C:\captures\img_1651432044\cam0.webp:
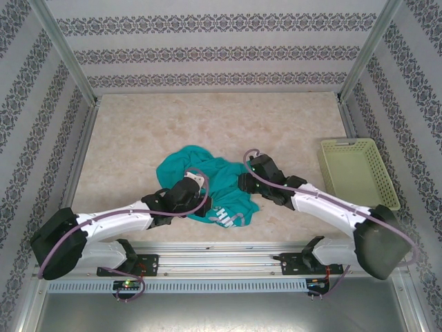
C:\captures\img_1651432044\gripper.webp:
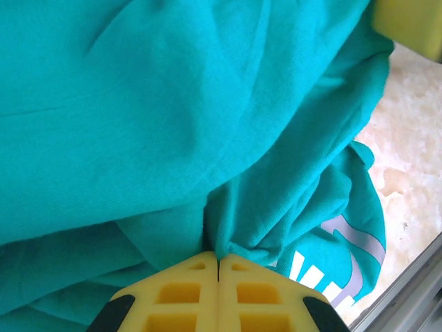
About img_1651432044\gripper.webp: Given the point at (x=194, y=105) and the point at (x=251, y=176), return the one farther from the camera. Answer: the point at (x=251, y=176)
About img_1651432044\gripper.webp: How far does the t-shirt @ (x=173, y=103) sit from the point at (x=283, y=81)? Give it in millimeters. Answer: ~33 millimetres
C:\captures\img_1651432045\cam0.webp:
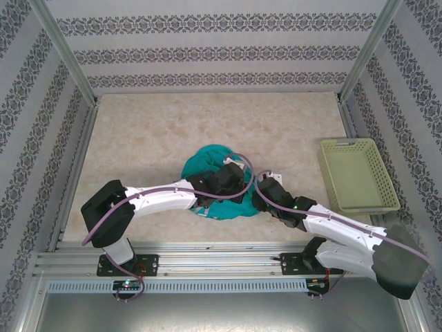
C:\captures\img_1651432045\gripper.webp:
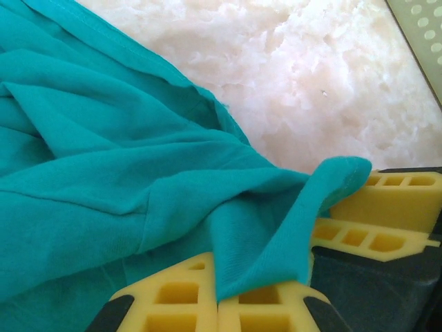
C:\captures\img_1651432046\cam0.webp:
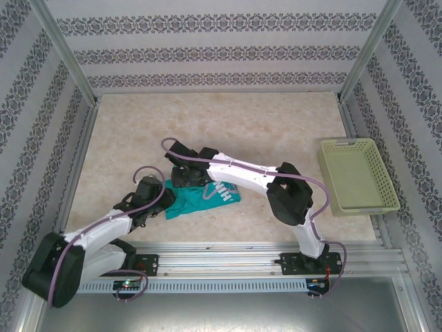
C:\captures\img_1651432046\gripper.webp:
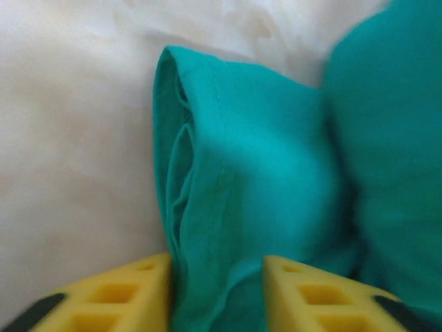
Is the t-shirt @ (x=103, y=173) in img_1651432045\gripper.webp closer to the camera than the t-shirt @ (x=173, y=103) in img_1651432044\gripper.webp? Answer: no
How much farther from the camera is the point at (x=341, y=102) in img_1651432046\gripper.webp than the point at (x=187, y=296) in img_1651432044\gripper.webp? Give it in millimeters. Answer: 42 millimetres
